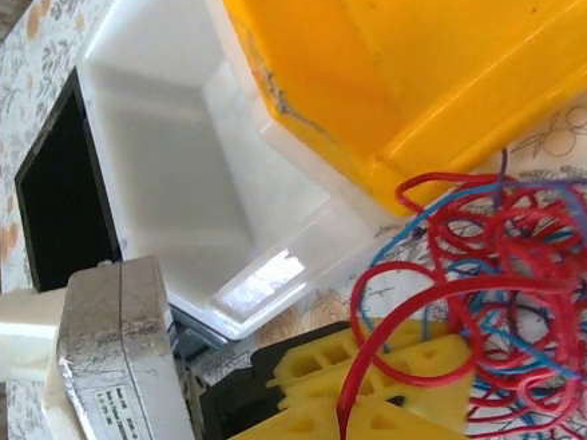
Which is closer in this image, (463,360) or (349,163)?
(463,360)

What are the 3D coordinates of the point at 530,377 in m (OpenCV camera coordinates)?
(0.078, 0.052, 0.166)

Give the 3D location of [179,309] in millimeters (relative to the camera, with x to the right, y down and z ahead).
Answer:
(-58, 47, 275)

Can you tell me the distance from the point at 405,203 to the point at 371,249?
5.9 centimetres

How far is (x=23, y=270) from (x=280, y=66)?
526 mm

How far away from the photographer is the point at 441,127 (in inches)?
7.09

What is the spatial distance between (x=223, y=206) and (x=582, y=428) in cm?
21.9

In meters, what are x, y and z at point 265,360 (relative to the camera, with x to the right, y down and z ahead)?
(-0.009, 0.049, 0.182)

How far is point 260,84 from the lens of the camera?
0.620 ft

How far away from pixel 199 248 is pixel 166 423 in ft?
0.562

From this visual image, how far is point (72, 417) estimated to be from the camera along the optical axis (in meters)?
0.123

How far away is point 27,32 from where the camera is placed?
0.620 m

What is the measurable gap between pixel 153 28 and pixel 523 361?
248mm

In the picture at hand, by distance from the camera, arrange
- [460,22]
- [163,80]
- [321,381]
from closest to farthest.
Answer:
[321,381], [460,22], [163,80]

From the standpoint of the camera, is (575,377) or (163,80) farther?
(163,80)

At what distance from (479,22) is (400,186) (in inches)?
3.15

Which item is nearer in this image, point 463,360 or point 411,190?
point 463,360

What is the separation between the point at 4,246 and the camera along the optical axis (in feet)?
2.171

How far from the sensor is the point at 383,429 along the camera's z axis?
0.250 feet

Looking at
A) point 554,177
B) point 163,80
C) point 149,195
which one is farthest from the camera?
point 163,80

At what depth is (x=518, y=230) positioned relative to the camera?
173 millimetres

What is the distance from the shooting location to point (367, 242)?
226 millimetres

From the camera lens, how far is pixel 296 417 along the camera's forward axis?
8.2 cm
